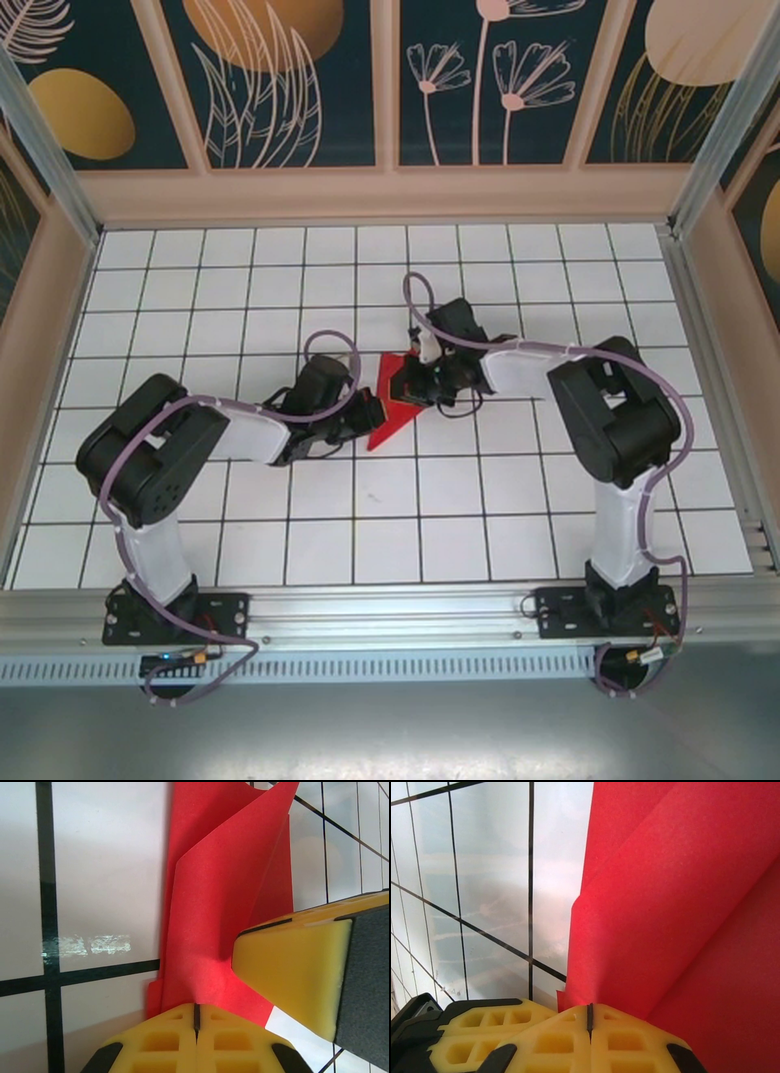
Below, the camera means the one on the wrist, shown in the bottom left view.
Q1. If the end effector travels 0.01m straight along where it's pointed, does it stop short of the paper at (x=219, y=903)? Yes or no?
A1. Yes.

